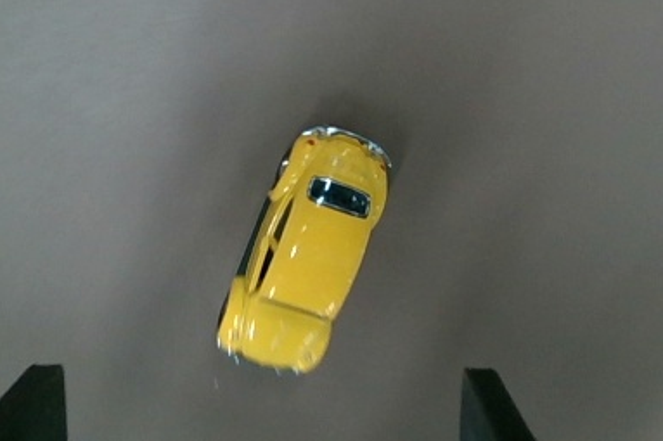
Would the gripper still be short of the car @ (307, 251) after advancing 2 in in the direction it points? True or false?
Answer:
True
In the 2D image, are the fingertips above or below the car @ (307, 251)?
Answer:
Below
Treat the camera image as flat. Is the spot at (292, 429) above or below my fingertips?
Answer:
Below
